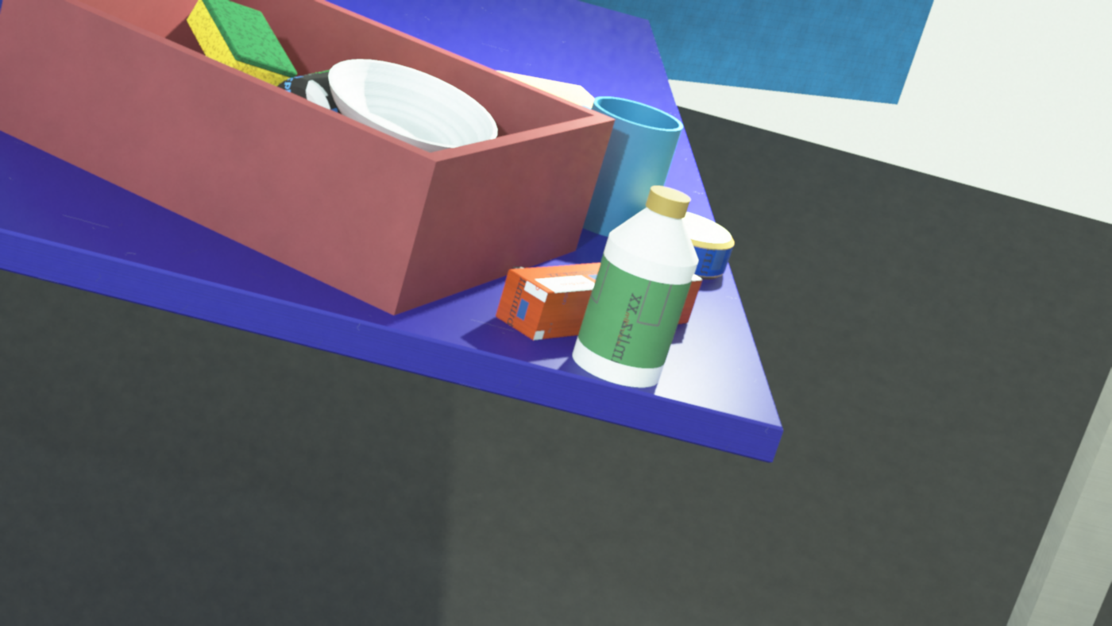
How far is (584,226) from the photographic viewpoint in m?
1.791

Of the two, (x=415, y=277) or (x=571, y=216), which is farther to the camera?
(x=571, y=216)

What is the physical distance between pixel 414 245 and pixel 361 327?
0.231ft

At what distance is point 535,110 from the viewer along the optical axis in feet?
5.586

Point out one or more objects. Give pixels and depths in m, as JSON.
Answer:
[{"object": "bottle", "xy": [639, 294], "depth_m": 1.438}, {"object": "bowl", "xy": [409, 105], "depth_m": 1.652}]

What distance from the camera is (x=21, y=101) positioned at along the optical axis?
5.187 feet

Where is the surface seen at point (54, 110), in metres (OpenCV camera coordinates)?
(-0.390, -0.158, 1.568)

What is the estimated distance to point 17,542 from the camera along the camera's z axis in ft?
8.951

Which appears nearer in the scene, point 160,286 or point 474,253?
point 160,286

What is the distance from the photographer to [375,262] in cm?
146.1

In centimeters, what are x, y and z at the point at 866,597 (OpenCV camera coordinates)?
(51.1, 46.8, 332.7)

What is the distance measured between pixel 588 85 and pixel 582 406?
2.997ft

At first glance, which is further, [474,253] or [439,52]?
[439,52]

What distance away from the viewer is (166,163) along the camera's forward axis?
152.9 centimetres

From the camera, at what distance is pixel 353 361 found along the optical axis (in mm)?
3643

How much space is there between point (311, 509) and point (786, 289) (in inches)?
78.66

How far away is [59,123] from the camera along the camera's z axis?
156.8 cm

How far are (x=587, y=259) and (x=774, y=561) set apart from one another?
5.706 ft
